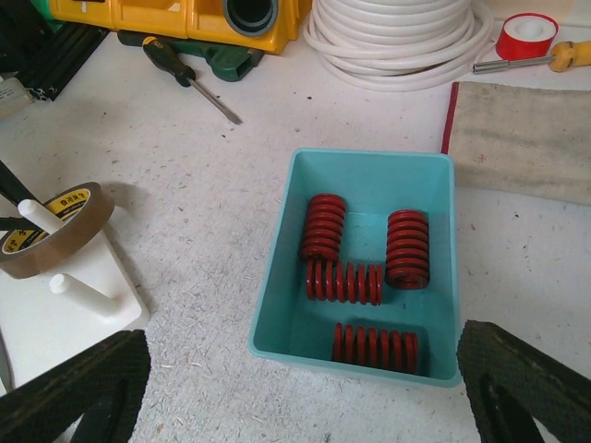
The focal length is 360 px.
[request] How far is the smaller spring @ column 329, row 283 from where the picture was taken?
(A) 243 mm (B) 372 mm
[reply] (A)
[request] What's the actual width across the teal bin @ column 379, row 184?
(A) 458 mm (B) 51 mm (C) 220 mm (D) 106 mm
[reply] (D)
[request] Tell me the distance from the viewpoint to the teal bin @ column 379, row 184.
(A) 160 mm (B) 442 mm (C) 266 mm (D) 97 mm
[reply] (C)
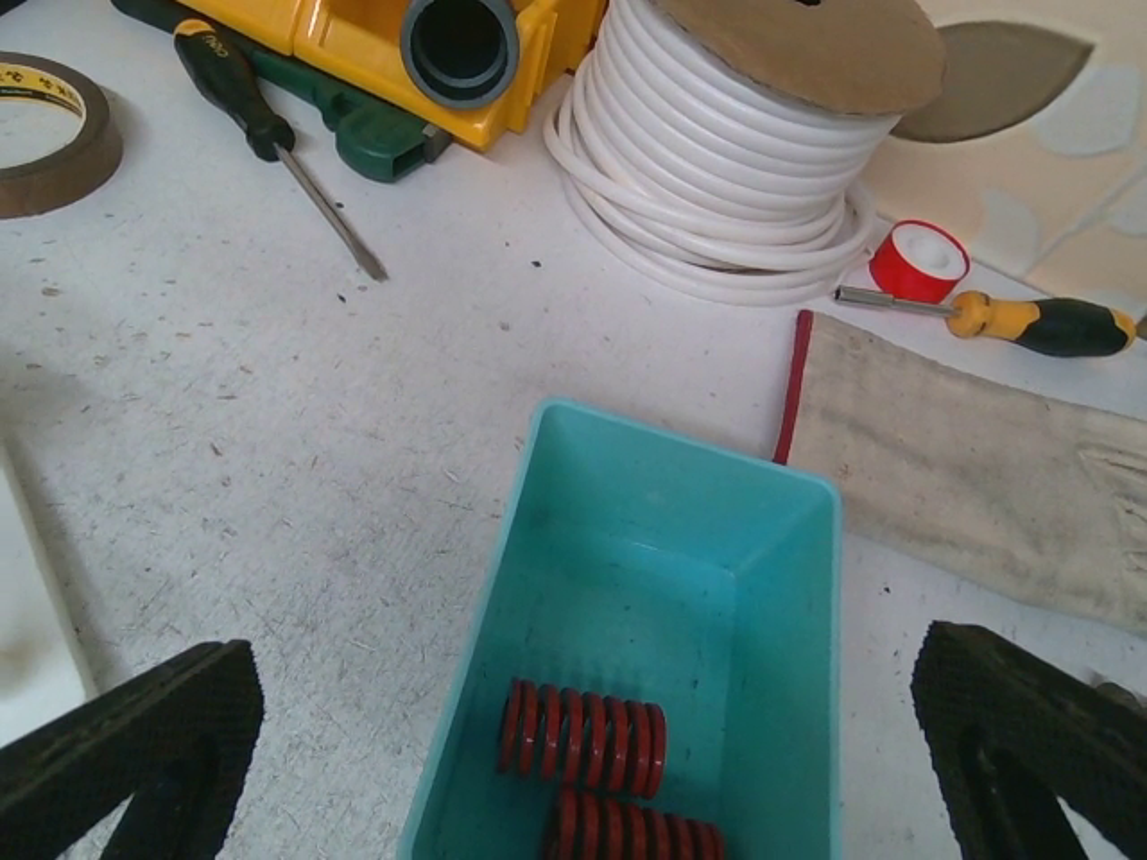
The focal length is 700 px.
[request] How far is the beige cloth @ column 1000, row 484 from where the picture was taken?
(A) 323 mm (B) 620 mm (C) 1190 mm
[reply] (A)
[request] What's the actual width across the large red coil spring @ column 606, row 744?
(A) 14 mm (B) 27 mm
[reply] (B)
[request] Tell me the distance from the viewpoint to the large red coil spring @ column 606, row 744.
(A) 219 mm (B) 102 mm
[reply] (A)
